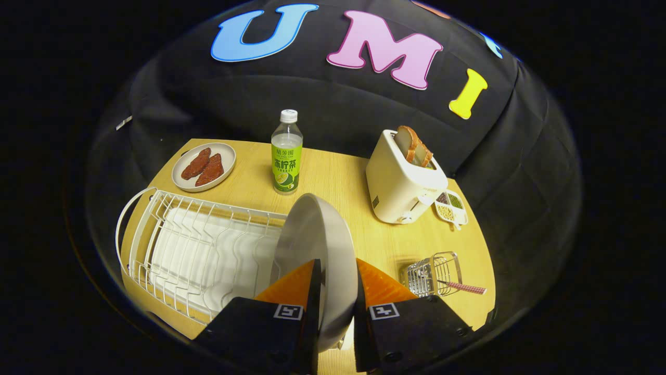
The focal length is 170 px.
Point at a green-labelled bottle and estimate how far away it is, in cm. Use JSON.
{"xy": [287, 151], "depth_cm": 27.6}
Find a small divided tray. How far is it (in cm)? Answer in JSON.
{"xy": [452, 205], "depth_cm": 45.0}
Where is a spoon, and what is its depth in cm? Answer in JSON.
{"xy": [463, 287], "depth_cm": 18.6}
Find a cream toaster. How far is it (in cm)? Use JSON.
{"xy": [402, 179], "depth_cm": 29.1}
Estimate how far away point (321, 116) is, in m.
0.48
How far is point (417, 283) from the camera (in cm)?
26.3
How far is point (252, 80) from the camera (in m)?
0.34
